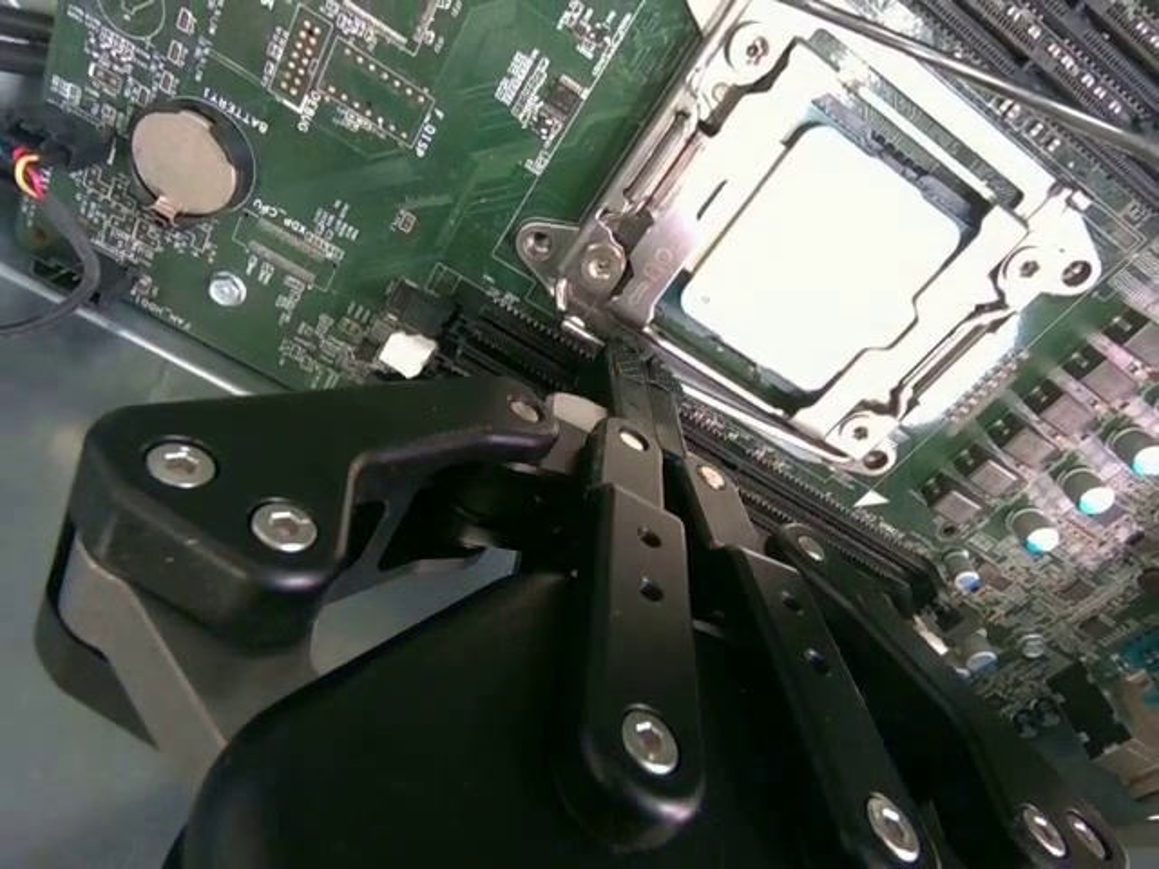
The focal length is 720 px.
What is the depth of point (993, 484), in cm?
16.5
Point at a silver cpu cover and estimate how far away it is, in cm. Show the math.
Location: (862, 272)
Opposite edges: (699, 398), (941, 81)
Size in pixels = √((941 - 699)² + (398 - 81)²) = 399 px
True size ≈ 7.5 cm
Distance = focal length × true size / size in pixels = 720 × 7.5 / 399 = 13.5 cm
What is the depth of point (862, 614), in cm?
10.4
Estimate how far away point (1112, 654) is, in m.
0.202
